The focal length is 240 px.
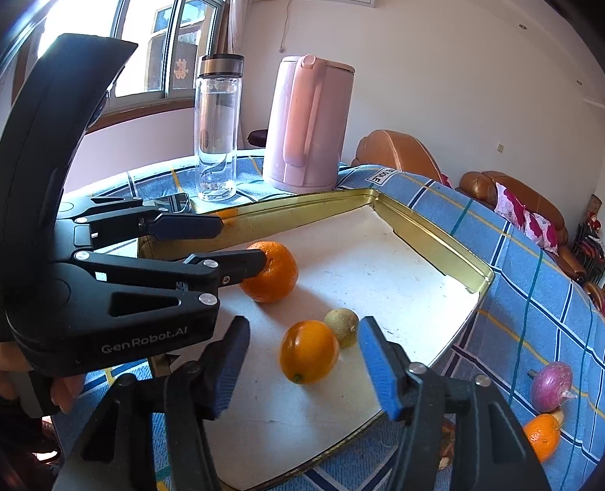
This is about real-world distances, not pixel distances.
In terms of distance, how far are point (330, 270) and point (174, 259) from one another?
14.1cm

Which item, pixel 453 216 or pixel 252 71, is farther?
pixel 252 71

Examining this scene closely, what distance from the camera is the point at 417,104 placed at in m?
1.839

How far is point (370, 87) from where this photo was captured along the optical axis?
6.063ft

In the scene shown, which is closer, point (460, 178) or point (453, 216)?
point (453, 216)

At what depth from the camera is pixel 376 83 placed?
5.954ft

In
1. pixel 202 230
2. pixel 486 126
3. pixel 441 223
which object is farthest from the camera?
pixel 486 126

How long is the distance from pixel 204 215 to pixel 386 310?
16.4cm

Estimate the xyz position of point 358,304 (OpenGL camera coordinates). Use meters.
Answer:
(0.047, -0.050, -0.192)

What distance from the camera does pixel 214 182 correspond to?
31.8 centimetres

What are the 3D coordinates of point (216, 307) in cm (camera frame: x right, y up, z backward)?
(-3.2, -2.2, -8.1)

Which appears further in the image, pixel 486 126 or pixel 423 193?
pixel 486 126

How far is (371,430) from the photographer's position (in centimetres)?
10.8

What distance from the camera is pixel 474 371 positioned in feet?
0.469

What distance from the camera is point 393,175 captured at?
37.8 centimetres

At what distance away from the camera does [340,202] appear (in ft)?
0.933

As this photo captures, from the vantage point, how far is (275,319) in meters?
0.168

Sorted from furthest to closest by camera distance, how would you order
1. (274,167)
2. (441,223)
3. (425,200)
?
(274,167) > (425,200) > (441,223)

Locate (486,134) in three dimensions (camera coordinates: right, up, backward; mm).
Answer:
(1973, 1235, -1774)

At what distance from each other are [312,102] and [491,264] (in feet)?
1.044

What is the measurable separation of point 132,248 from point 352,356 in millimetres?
249

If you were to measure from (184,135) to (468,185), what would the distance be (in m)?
2.568

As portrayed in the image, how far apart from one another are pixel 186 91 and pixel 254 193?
167.0cm
